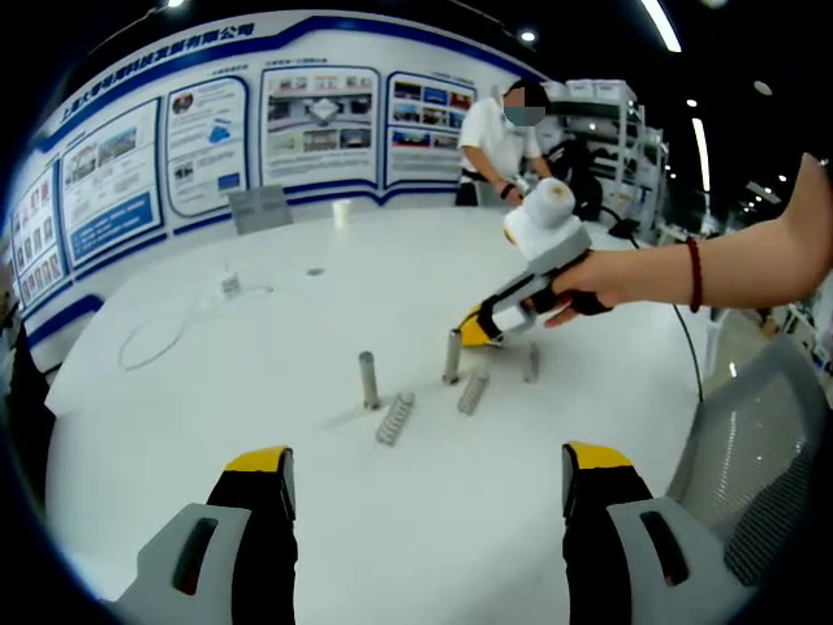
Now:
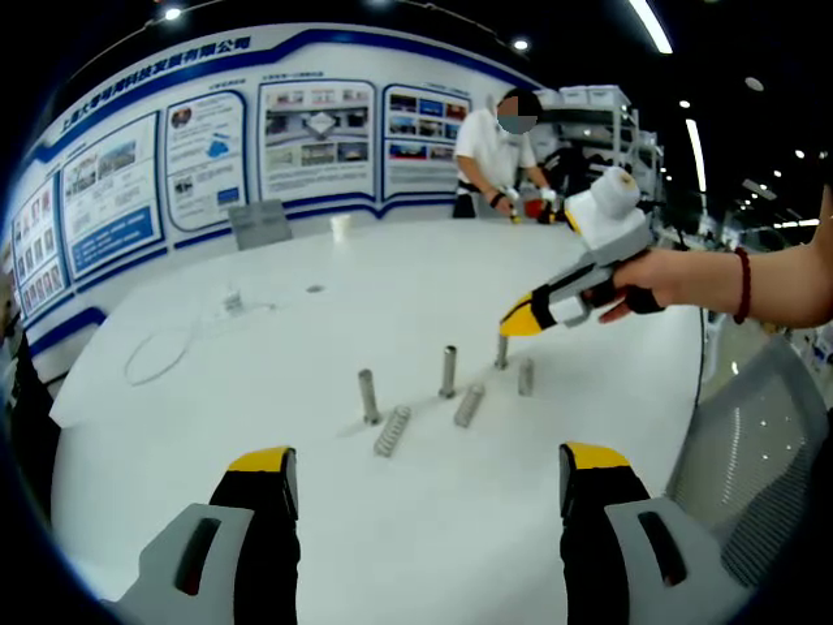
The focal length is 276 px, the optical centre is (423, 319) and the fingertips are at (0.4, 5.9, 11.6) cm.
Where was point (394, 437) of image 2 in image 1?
[397, 424]
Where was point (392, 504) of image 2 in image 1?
[394, 495]
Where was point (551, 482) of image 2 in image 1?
[553, 476]
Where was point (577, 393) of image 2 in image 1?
[582, 383]
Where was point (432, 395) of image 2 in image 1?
[436, 379]
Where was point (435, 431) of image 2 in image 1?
[438, 418]
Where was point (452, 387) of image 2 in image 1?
[456, 372]
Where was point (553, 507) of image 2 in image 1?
[555, 503]
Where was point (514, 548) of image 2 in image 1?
[516, 543]
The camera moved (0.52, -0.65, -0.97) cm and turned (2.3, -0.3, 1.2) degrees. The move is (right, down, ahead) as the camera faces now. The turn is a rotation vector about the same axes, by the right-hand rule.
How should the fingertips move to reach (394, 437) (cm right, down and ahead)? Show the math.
Match in image 1: (397, 424)
Lens distortion: small
Without the rotation = (397, 424) rotated by (-2.3, 0.3, -1.2) degrees = (400, 437)
Parallax in x = 400 - 394 = 6 px, too small to triangulate
Depth by eye: about 22.7 cm
Right of the camera: about -2.5 cm
Down from the camera: about 10.4 cm
From the fingertips = (right, down, depth) - fingertips = (-2.5, 10.4, 22.7) - (0.4, 5.9, 11.6) = (-2.9, 4.5, 11.1) cm
Between the fingers? no
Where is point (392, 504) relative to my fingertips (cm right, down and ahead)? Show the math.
Match in image 1: (394, 495)
Lens distortion: too large to triangulate
Depth by eye: about 17.1 cm
Right of the camera: about -2.3 cm
Down from the camera: about 13.8 cm
From the fingertips = (right, down, depth) - fingertips = (-2.3, 13.8, 17.1) - (0.4, 5.9, 11.6) = (-2.7, 7.9, 5.5) cm
Between the fingers? no
